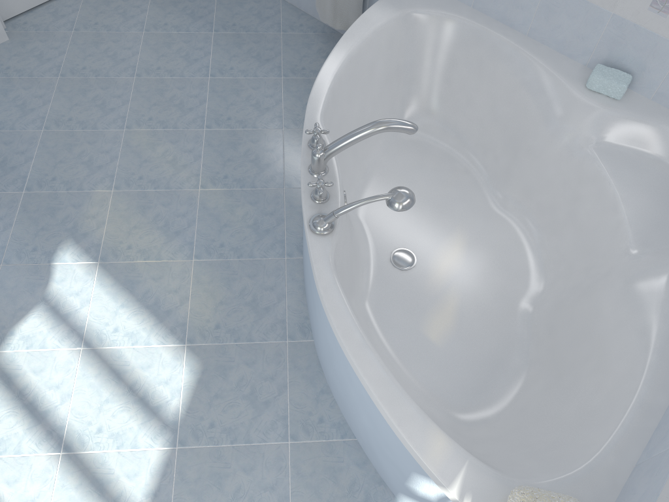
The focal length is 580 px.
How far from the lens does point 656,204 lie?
1.88 meters

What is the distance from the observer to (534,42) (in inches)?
86.1

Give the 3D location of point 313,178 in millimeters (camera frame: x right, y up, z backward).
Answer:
(-62, 218, -1750)

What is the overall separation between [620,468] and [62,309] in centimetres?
172

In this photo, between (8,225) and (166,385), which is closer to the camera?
(166,385)

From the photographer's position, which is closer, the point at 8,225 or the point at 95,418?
the point at 95,418

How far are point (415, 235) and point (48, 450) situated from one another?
1.40 m

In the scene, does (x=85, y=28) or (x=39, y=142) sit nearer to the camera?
(x=39, y=142)

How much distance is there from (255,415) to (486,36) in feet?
5.36

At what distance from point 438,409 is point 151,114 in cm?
170

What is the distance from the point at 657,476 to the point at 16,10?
10.4 ft

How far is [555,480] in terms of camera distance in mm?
1296

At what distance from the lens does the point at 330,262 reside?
1.59 m

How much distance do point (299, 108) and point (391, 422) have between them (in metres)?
1.62

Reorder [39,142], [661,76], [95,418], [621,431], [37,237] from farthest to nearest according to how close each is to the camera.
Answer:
[39,142] > [37,237] > [661,76] > [95,418] > [621,431]

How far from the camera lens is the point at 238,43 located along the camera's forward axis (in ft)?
9.18

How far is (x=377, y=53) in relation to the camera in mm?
2255

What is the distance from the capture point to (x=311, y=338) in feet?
6.38

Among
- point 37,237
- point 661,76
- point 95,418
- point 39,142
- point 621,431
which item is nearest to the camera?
point 621,431

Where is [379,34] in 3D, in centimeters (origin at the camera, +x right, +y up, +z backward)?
(17, 83, -222)

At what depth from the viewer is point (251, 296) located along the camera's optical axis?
2.02 m

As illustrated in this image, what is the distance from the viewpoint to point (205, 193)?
2269 millimetres

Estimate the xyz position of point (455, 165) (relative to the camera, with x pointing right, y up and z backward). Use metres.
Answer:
(0.50, 0.36, -2.39)
